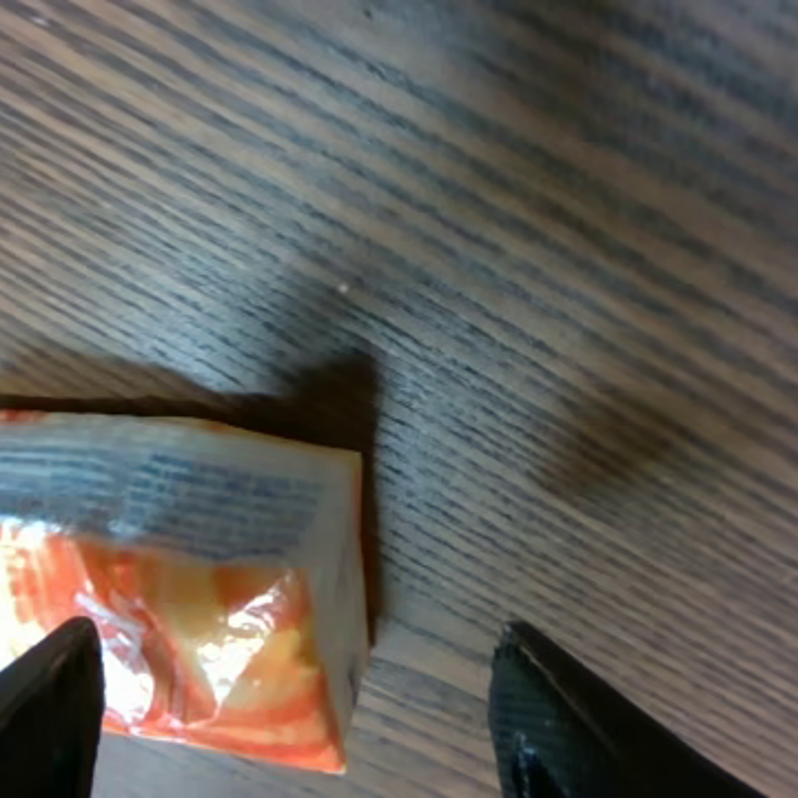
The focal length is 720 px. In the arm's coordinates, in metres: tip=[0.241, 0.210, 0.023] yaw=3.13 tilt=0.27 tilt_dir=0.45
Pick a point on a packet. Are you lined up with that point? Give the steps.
Packet: at (154, 524)
Where the gripper would land: (297, 640)
Error right in the picture: about -0.022 m
Error up in the picture: about 0.012 m
Picture right, in the arm's axes = (cos(yaw), sin(yaw)) = (cos(3.13), sin(3.13)) = (-1.000, 0.012)
Picture up, in the arm's axes = (-sin(yaw), cos(yaw)) = (-0.012, -1.000)
Move = error right * picture right + error up * picture up = -0.022 * (-1.000, 0.012) + 0.012 * (-0.012, -1.000) = (0.022, -0.012) m
New position = tip + move = (0.241, 0.210) + (0.022, -0.012) = (0.263, 0.198) m
Length of the move = sqrt(0.022^2 + (-0.012)^2) = 0.025 m
Lined up (within 0.02 m)? 0.025 >= 0.02, so no
